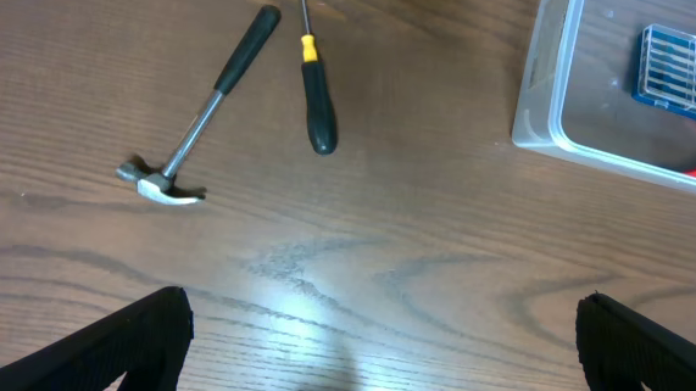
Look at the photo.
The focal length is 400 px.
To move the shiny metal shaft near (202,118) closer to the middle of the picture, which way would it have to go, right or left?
right
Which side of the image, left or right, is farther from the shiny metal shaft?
right
